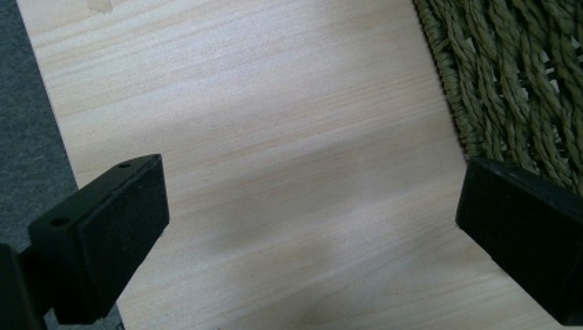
distance camera the spot at [227, 211]
Answer: Around 132 millimetres.
How far off is the spot at [275, 318] from whoever took this picture?
Answer: Around 133 millimetres.
How far would I have to move to get from the spot at [440, 79] to the spot at [345, 72] in a straight line?
Answer: Around 47 millimetres.
